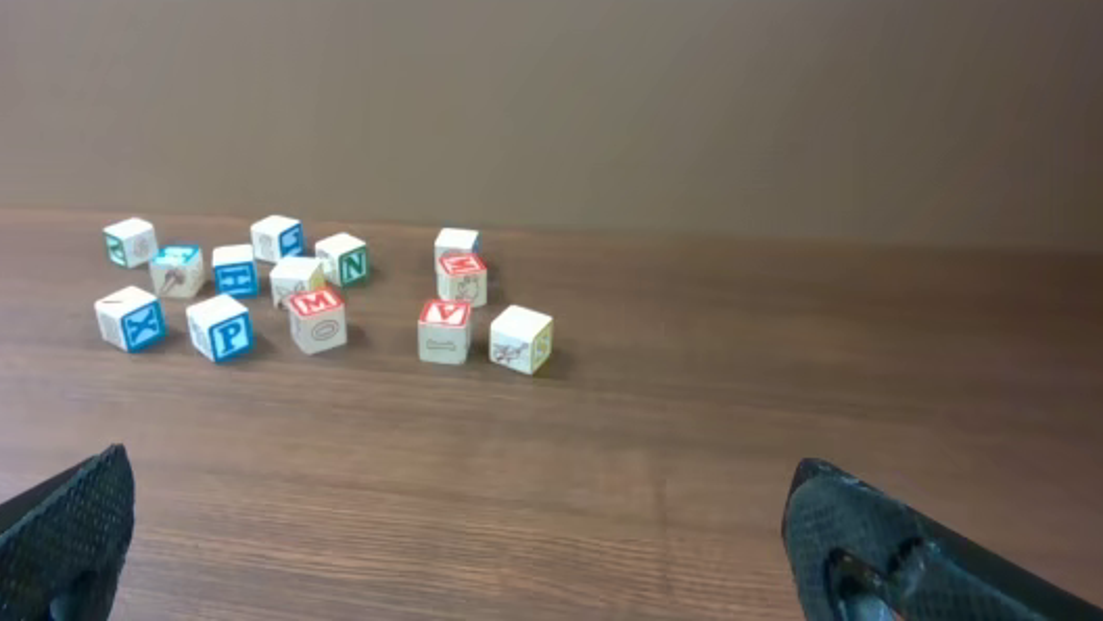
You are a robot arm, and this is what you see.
Question: If the gripper were directly over the red-faced cube seen at (314,306) but should be over the pale cube seen at (523,327), which way should it shift to correct the error, left or right?
Answer: Right.

Question: If the picture were mirrored horizontally, on which side of the pale cube seen at (523,327) would the red-faced cube seen at (314,306) show up, left or right?
Answer: Right.

